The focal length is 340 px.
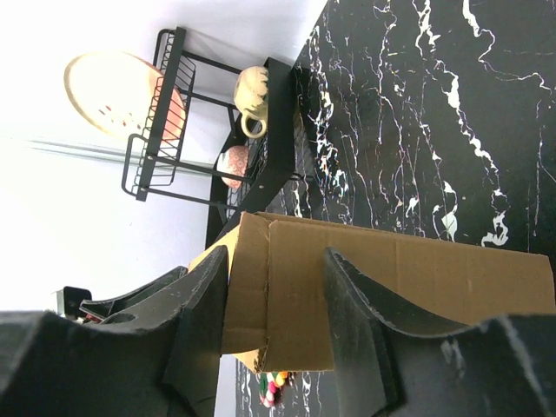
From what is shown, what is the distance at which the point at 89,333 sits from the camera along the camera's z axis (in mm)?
41

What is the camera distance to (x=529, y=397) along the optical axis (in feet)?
0.109

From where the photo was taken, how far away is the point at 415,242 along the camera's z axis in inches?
6.42

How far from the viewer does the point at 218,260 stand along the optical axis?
0.126 m

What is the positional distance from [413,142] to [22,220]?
2.884ft

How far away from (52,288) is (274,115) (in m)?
0.632

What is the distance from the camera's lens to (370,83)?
0.409 metres

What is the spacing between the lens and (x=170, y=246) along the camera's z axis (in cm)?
89.5

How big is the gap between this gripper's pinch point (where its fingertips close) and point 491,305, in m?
0.113

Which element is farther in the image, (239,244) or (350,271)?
(239,244)

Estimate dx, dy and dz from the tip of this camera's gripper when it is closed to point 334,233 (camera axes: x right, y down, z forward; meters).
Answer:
(0.025, -0.010, 0.002)

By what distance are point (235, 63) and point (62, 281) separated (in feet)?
2.047

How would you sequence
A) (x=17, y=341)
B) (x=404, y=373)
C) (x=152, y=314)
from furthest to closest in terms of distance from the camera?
(x=152, y=314), (x=404, y=373), (x=17, y=341)

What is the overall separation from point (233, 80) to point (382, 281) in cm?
67.8

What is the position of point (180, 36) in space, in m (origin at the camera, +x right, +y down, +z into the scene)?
(-0.181, -0.313, 0.602)

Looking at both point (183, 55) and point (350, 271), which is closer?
point (350, 271)

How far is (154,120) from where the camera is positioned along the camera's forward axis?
1.599 feet

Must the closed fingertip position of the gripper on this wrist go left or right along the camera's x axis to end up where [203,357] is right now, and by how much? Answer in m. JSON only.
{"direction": "left", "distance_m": 0.020}

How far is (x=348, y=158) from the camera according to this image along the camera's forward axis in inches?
17.12

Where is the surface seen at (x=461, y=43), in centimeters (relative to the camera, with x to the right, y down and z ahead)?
(15.2, -14.2, 28.5)

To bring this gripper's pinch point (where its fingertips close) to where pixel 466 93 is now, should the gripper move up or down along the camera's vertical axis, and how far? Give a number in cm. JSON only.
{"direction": "up", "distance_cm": 11.6}

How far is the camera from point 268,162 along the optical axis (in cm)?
53.4

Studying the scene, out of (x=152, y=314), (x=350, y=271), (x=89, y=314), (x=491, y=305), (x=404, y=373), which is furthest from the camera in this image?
(x=89, y=314)

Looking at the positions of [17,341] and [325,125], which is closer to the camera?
[17,341]

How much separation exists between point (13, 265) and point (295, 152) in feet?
2.227

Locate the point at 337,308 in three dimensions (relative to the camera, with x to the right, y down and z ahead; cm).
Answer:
(1.9, 3.3, 11.7)

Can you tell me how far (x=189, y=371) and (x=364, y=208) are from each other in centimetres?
33.2
